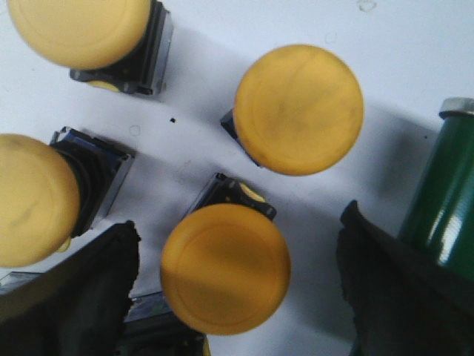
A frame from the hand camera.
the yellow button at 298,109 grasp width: 38 millimetres.
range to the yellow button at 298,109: 105 millimetres.
